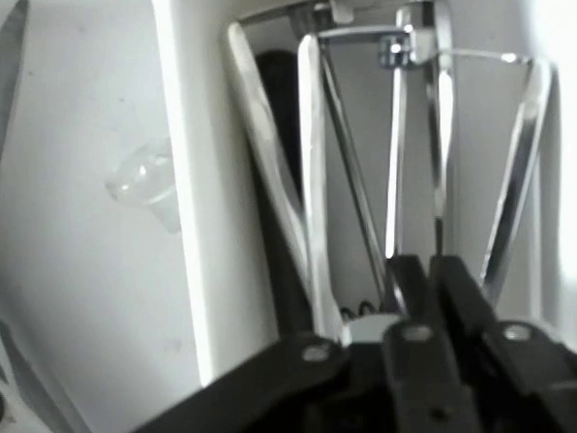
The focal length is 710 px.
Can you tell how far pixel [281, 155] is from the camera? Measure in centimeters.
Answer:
18.6 cm
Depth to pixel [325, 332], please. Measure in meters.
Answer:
0.185 m
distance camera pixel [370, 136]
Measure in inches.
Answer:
7.4 in
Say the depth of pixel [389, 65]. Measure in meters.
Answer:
0.178 m
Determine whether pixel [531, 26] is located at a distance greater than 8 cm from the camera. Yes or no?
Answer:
yes
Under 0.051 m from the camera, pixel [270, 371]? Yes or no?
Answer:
no
